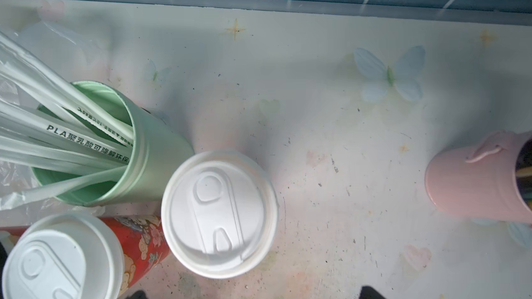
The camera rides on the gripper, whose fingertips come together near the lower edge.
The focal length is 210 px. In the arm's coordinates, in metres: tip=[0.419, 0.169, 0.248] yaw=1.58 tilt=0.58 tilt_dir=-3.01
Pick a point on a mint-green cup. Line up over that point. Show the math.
Mint-green cup: pixel (161, 149)
Spot straight below the gripper: (255, 263)
Error right in the picture ≈ -0.105 m
Error up in the picture ≈ 0.091 m
Picture right, in the arm's axes = (cos(yaw), sin(yaw)) = (cos(1.58), sin(1.58)) = (-0.009, 1.000)
Picture up, in the arm's axes = (-sin(yaw), cos(yaw)) = (-1.000, -0.009)
Move = error right * picture right + error up * picture up = -0.105 * (-0.009, 1.000) + 0.091 * (-1.000, -0.009) = (-0.090, -0.106) m
Target = tip + move = (0.419, 0.169) + (-0.090, -0.106) = (0.329, 0.063) m
Length of the move = sqrt((-0.090)^2 + (-0.106)^2) = 0.139 m
Lined up before the move (within 0.02 m)? 0.139 >= 0.02, so no
